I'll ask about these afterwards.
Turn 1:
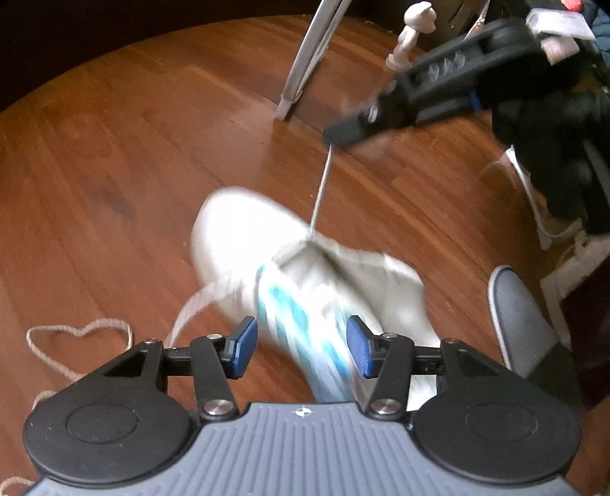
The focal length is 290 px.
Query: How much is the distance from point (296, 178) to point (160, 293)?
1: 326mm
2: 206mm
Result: 2
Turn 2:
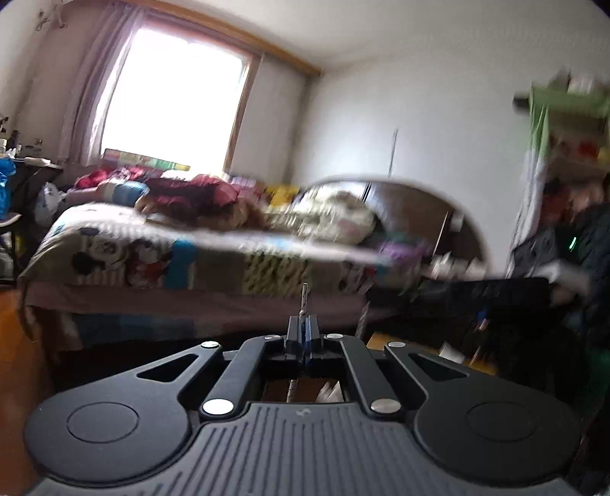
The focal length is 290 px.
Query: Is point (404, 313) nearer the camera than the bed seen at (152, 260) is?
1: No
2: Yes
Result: 2
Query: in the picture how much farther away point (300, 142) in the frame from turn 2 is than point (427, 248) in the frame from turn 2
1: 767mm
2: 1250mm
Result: 2
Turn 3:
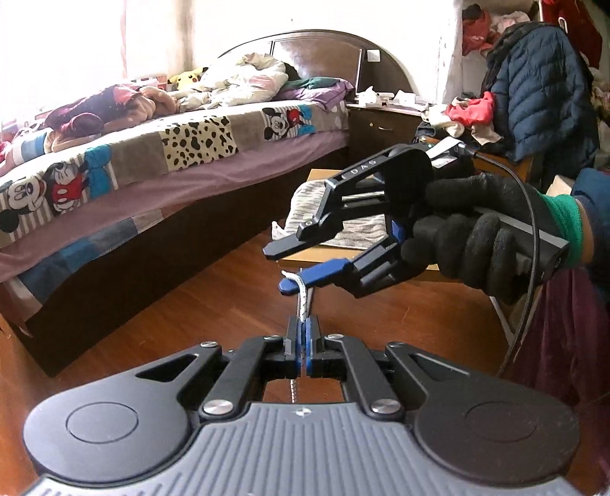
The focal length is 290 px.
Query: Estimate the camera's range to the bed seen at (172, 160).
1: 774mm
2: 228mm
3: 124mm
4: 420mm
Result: 1
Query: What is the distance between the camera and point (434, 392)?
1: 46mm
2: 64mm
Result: 2
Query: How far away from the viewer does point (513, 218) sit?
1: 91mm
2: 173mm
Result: 2
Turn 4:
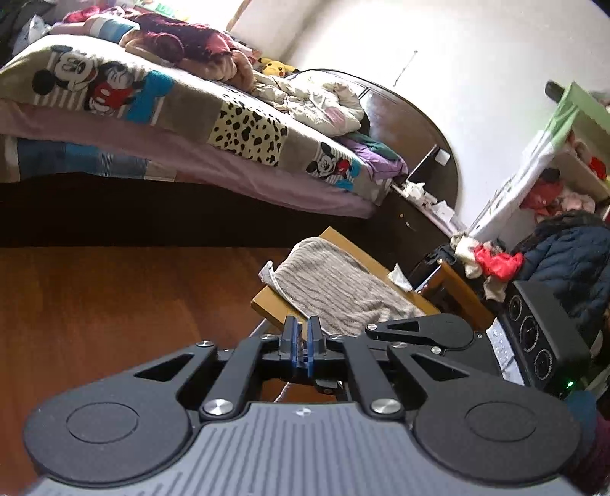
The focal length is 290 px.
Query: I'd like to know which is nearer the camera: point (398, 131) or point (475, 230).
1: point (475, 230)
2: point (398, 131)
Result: 1
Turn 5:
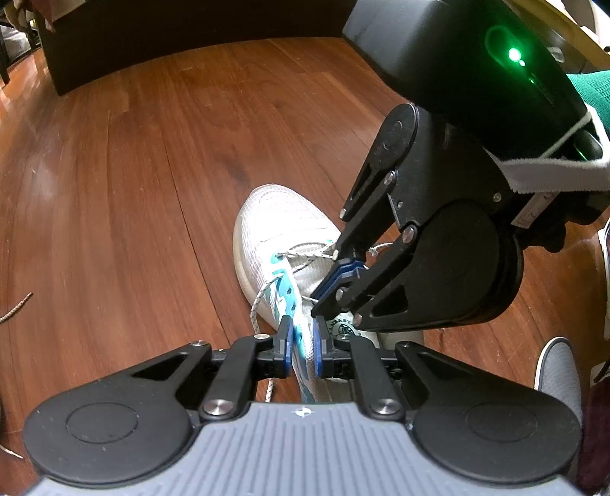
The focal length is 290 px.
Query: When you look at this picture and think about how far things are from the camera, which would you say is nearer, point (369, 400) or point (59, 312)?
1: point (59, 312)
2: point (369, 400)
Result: 2
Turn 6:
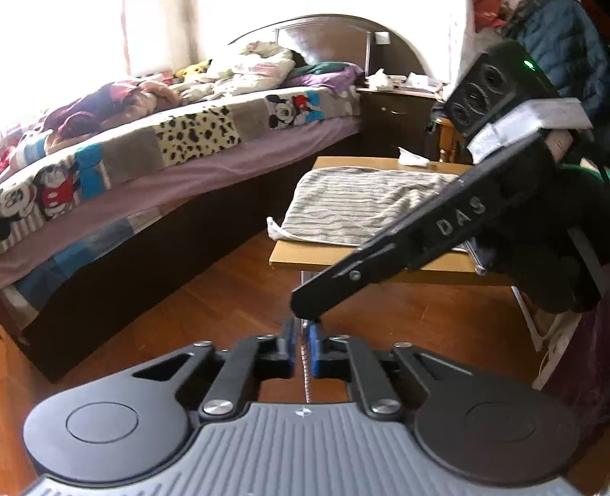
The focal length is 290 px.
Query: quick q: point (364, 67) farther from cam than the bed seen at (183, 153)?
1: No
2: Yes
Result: 2
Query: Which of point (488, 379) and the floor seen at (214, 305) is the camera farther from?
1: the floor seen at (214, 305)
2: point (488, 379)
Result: 1
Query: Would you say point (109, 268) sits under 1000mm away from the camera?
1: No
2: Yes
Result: 2
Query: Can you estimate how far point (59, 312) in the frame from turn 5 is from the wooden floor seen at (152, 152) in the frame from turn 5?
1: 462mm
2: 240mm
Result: 2
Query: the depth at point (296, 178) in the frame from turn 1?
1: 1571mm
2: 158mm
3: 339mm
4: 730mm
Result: 3
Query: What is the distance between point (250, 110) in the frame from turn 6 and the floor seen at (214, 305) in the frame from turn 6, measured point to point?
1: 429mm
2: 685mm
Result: 2
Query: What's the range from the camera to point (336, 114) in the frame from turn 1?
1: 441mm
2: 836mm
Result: 1
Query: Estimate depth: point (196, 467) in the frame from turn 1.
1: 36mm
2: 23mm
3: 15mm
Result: 1
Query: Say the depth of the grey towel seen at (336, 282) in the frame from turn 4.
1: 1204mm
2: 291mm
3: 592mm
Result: 3
